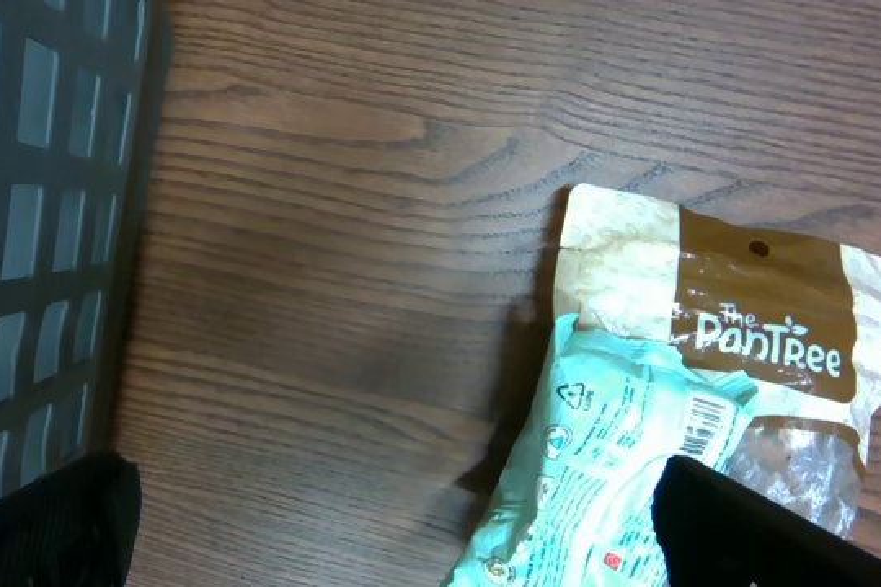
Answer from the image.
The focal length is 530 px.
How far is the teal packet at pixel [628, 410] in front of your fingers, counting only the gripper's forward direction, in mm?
73
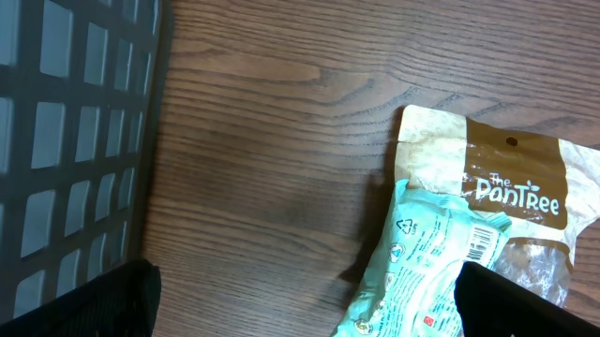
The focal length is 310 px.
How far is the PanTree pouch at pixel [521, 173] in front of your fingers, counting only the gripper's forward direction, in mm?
104
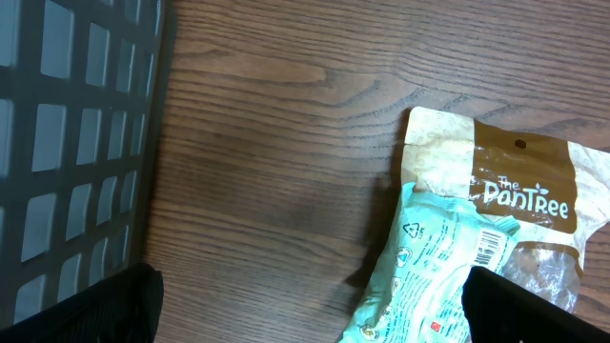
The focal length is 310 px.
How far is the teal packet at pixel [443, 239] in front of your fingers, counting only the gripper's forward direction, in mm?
74
